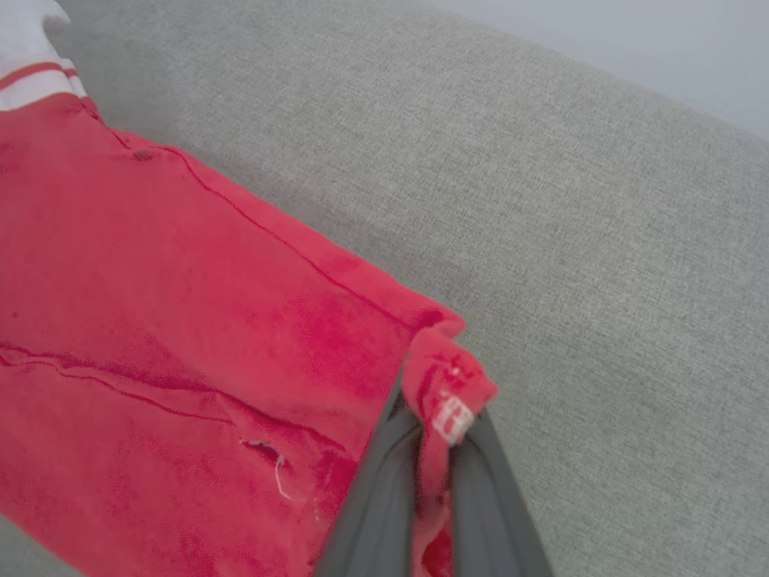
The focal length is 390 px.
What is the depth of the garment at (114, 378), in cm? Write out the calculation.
Actual size ≈ 19.3 cm
Edge pixels: (7, 516), (255, 197)
Size in the image = √((255 - 7)² + (516 - 197)²) = 404 px
Distance from the camera = focal length · actual size / size in the image = 390 · 19.3 / 404 = 18.6 cm
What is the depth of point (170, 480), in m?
0.173
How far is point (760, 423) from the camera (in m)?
0.188
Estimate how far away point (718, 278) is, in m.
0.212
